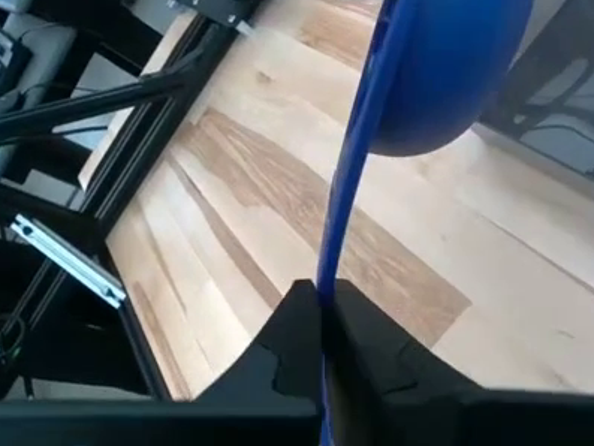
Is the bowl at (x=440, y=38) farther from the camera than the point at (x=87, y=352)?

no

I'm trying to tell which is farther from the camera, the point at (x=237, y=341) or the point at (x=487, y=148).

point at (x=237, y=341)

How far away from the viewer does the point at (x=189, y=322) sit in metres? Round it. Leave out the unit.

0.44

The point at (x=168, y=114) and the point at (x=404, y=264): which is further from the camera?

point at (x=168, y=114)

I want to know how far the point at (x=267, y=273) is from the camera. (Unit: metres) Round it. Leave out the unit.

0.40

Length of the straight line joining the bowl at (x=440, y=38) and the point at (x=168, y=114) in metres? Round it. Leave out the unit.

0.52

